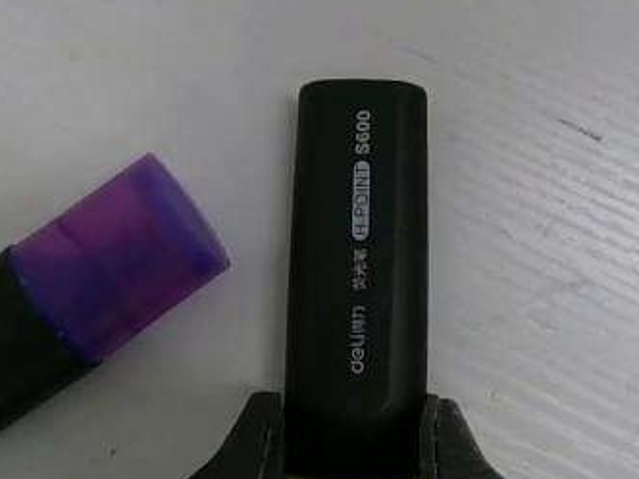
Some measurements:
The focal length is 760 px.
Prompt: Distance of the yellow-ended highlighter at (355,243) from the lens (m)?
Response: 0.139 m.

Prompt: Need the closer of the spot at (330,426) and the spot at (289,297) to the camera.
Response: The spot at (330,426).

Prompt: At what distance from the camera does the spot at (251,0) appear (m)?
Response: 0.157 m.

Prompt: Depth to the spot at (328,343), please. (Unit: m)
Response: 0.137 m.

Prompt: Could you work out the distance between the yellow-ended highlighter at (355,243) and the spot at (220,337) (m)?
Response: 0.036 m.

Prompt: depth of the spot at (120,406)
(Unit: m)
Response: 0.155 m.

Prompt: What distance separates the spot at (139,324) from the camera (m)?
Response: 0.147 m.

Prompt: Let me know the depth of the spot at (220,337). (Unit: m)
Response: 0.153 m.

